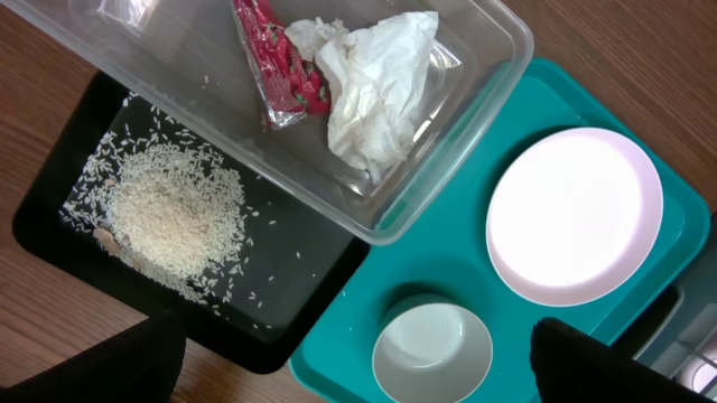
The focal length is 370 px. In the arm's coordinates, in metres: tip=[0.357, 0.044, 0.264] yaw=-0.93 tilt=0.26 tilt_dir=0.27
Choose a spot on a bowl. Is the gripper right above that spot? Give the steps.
Bowl: at (431, 353)
Going straight down, the gripper lands at: (331, 179)
Error right in the image: about 0.112 m
Error up in the image: about -0.198 m
Image right, in the arm's axes = (cos(yaw), sin(yaw)) = (cos(-0.93), sin(-0.93)) = (0.598, -0.802)
Image up, in the arm's axes = (-sin(yaw), cos(yaw)) = (0.802, 0.598)
Move = error right * image right + error up * image up = 0.112 * (0.598, -0.802) + (-0.198) * (0.802, 0.598) = (-0.092, -0.208) m
New position = tip + move = (0.357, 0.044) + (-0.092, -0.208) = (0.265, -0.164) m
Distance to move = sqrt((-0.092)^2 + (-0.208)^2) = 0.227 m
Lined up (within 0.02 m)? 0.227 >= 0.02, so no
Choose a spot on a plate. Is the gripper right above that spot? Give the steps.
Plate: at (574, 215)
Going straight down, the gripper lands at: (331, 179)
Error right in the image: about 0.256 m
Error up in the image: about -0.038 m
Image right, in the arm's axes = (cos(yaw), sin(yaw)) = (cos(-0.93), sin(-0.93)) = (0.598, -0.802)
Image up, in the arm's axes = (-sin(yaw), cos(yaw)) = (0.802, 0.598)
Move = error right * image right + error up * image up = 0.256 * (0.598, -0.802) + (-0.038) * (0.802, 0.598) = (0.123, -0.228) m
New position = tip + move = (0.357, 0.044) + (0.123, -0.228) = (0.480, -0.184) m
Distance to move = sqrt(0.123^2 + (-0.228)^2) = 0.259 m
Lined up (within 0.02 m)? 0.259 >= 0.02, so no
